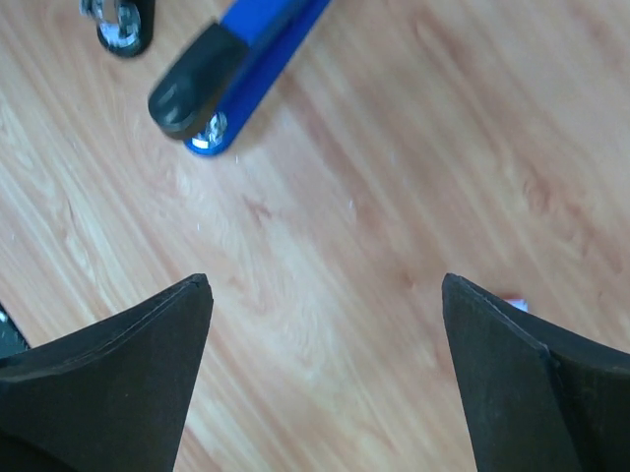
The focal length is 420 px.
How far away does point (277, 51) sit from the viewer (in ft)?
0.87

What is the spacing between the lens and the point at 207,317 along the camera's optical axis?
0.15 m

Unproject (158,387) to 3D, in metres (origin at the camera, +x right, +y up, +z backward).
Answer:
(-0.038, -0.037, -0.105)

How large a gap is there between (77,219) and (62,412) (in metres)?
0.28

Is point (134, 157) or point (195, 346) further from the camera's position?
point (134, 157)

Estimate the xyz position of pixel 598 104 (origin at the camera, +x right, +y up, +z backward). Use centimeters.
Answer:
(17.7, 8.2, -25.6)

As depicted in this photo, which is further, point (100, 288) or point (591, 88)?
point (100, 288)

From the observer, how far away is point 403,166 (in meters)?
0.27

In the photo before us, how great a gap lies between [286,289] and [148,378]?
194mm

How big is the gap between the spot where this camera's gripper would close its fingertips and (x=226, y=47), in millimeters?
148

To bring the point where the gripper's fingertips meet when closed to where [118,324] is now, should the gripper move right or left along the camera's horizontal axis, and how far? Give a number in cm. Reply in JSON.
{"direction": "left", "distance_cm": 4.4}

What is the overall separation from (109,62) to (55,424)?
0.29 metres

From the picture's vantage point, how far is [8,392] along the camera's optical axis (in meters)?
0.06

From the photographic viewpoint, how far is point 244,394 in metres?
0.30

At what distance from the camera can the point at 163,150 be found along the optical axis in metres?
0.29

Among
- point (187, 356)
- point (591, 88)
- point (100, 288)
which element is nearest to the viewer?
point (187, 356)

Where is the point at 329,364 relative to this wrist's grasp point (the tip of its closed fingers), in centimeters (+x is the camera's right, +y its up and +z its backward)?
(1.2, -7.2, -14.3)

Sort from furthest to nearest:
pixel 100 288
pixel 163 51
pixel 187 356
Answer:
pixel 100 288 > pixel 163 51 > pixel 187 356

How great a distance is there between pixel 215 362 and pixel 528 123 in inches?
10.43

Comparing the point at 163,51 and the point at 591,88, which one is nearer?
the point at 591,88

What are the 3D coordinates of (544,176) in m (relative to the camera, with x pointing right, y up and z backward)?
(0.147, 0.038, -0.264)

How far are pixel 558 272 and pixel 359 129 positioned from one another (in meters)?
0.16

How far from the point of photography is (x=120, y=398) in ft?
0.28

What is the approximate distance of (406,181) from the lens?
0.28m

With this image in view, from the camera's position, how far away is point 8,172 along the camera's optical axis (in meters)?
0.31

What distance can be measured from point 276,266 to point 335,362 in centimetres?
7.8

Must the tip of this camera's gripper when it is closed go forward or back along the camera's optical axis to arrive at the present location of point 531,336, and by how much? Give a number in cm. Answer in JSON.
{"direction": "back", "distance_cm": 6.4}
